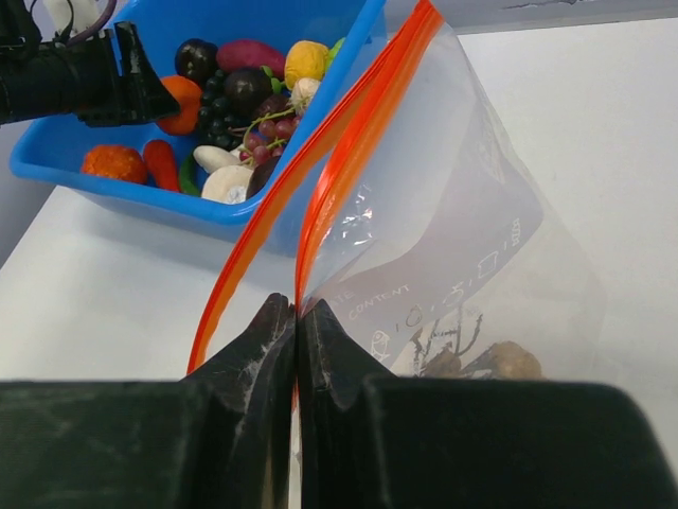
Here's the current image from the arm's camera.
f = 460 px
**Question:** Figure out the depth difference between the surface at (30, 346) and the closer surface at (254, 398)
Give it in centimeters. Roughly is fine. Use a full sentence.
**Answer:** Depth-wise, the surface at (30, 346) exceeds the surface at (254, 398) by 44 cm.

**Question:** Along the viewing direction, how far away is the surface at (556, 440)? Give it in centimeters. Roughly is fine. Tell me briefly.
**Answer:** The depth of the surface at (556, 440) is 3 cm.

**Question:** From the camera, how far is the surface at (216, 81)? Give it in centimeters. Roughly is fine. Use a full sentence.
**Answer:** The surface at (216, 81) appears at a camera distance of 57 cm.

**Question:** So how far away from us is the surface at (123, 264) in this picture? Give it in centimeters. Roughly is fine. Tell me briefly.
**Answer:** The depth of the surface at (123, 264) is 52 cm.

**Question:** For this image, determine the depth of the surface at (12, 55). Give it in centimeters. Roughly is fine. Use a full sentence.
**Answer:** The surface at (12, 55) appears at a camera distance of 36 cm.

